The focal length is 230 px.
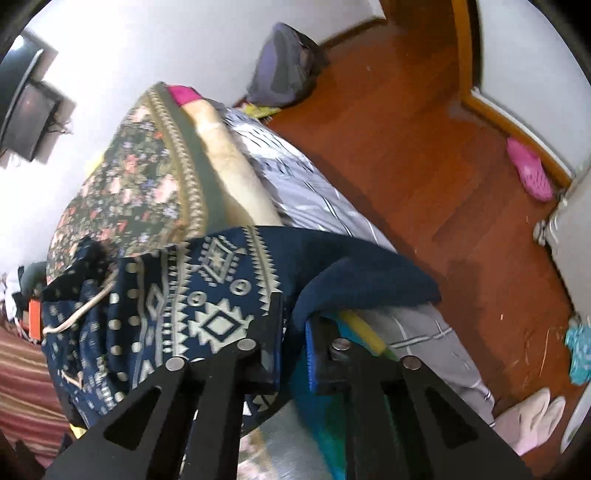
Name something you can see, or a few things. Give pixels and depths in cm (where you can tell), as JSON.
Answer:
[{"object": "pink slipper", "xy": [528, 170]}, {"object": "grey backpack", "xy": [284, 63], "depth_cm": 83.5}, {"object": "wooden floor", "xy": [443, 148], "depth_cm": 60.0}, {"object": "hoodie", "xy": [207, 295], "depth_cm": 13.5}]

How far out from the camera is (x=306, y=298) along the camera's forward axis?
10.7 cm

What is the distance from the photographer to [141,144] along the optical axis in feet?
1.26

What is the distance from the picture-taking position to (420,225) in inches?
22.92

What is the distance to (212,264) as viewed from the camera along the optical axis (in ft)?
0.50

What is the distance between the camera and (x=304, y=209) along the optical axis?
1.005ft

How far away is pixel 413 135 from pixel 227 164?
707 millimetres

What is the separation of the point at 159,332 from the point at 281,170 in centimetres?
30.6

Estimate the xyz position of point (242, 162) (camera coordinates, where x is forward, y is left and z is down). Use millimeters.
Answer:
(330, 71, -126)

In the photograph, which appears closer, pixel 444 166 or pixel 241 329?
pixel 241 329

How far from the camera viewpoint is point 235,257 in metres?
0.15

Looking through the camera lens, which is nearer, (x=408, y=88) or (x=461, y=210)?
(x=461, y=210)

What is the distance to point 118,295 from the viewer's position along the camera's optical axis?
12.6cm

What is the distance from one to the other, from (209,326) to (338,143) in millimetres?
850

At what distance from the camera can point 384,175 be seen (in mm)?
684

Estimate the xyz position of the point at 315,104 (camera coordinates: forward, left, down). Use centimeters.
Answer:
(93.7, -12.9, -66.4)

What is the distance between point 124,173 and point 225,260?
43.1 cm

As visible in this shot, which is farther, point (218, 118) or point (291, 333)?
point (218, 118)
